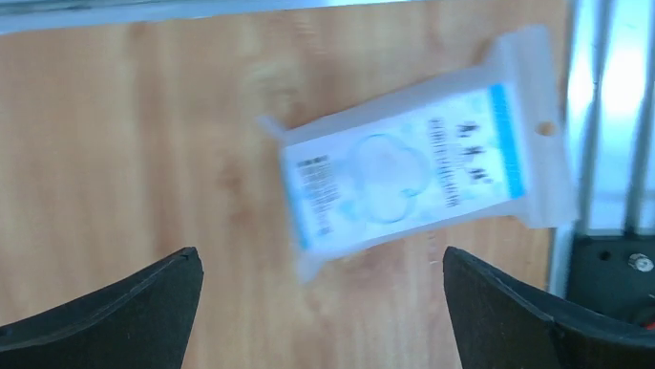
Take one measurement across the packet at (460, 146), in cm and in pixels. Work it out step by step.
Real size ≈ 15.5 cm
Edge pixels: (287, 191), (561, 121)
Apparent size = √((561 − 287)² + (191 − 121)²) = 283 px
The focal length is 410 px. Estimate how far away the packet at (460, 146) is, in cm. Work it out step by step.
Depth = focal length × real size ÷ apparent size = 410 × 15.5 ÷ 283 = 22.5 cm
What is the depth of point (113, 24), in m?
0.249
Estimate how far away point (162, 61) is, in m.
0.251
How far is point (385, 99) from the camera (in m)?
0.230
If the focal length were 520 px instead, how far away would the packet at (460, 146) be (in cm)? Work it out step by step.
Depth = focal length × real size ÷ apparent size = 520 × 15.5 ÷ 283 = 28.5 cm
